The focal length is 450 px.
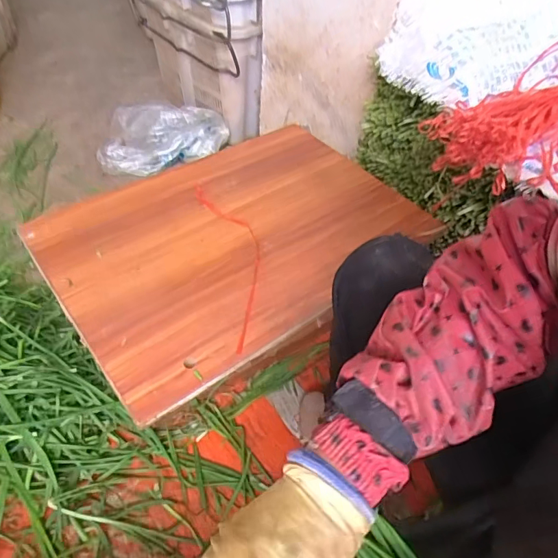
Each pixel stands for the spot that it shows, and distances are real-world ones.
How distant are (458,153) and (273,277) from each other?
0.33 meters

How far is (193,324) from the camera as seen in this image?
0.58 metres

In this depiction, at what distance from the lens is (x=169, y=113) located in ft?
4.04

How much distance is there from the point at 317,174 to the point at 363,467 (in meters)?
0.63

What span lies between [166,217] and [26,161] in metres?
0.91

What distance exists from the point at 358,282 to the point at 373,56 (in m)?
0.57

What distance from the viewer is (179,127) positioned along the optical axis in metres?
1.28

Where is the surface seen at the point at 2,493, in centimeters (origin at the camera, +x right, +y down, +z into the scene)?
(-42.8, 33.1, 69.6)

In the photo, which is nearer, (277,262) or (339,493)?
(339,493)

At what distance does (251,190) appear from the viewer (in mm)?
777

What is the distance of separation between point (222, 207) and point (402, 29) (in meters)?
0.49

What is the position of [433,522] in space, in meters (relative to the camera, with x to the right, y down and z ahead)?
(0.138, 0.217, 0.401)

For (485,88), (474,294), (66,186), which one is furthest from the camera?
(66,186)

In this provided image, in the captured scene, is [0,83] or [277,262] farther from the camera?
[0,83]

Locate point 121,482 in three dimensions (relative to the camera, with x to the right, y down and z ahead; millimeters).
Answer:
(-253, 327, 724)

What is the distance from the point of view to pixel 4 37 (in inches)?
76.33

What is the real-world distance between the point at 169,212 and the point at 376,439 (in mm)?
565

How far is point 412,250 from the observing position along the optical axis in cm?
47.6

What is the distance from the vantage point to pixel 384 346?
12.88 inches

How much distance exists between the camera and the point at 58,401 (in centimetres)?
73.6

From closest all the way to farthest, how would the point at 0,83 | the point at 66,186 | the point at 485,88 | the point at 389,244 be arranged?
the point at 389,244 < the point at 485,88 < the point at 66,186 < the point at 0,83

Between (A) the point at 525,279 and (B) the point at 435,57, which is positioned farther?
(B) the point at 435,57

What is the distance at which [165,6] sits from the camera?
51.23 inches
